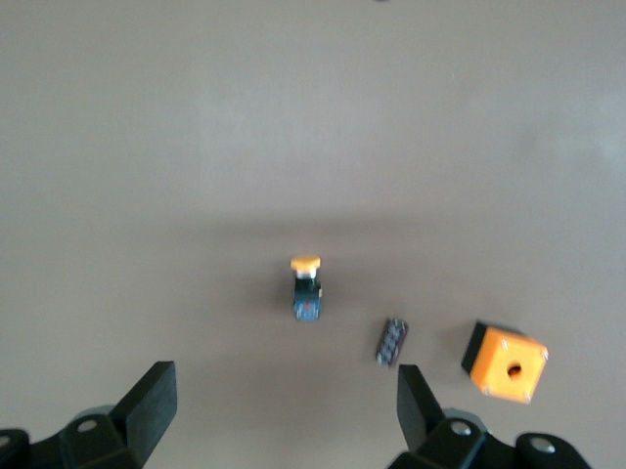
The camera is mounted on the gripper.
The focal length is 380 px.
Along the line the hand is pointing, how far ahead of the fingertips does the button lie, in inches? Roughly is fine. Answer: 13in.
How far is it from the fingertips to the small dark chip, in inches? Roughly is fine. Answer: 15in.
